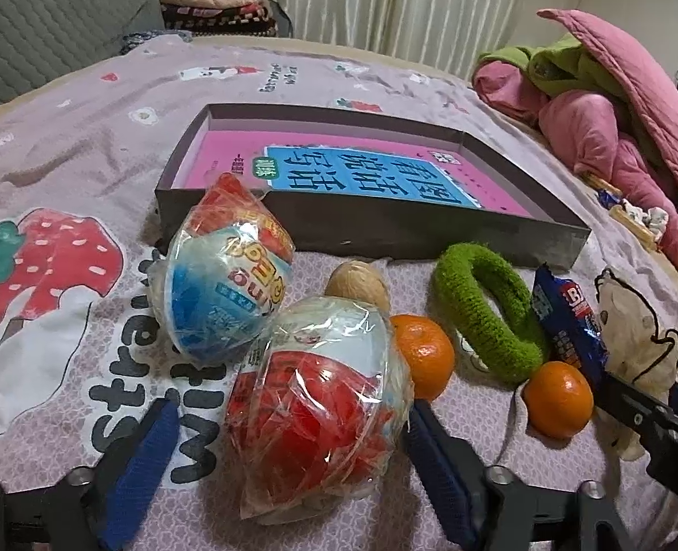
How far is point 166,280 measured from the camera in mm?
110

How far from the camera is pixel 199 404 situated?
11.2 cm

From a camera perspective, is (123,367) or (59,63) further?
(59,63)

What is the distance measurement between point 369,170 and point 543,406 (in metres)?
0.221

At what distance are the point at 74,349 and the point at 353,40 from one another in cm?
290.5

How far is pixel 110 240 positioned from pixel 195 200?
0.177 feet

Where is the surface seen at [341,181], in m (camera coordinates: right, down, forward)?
(0.003, -0.070, 0.259)

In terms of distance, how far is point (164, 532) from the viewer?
7.7 cm

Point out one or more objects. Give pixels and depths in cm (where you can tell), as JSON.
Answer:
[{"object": "blue snack packet", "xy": [569, 323], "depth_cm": 15.2}, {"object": "green hair band", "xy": [488, 311]}, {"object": "walnut", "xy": [359, 286], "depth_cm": 14.7}, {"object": "dark shallow box", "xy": [357, 232], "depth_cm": 18.6}]

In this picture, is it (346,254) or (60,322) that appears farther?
(346,254)

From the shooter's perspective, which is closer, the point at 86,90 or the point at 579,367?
the point at 579,367

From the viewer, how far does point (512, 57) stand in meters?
0.878

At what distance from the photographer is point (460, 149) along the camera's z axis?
397 mm

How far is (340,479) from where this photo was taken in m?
0.076

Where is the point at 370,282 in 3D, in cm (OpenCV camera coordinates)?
(1.3, 0.3, 14.9)

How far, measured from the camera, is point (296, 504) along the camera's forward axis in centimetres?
7.5

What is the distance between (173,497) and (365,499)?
0.063m

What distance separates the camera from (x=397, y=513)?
9.7cm
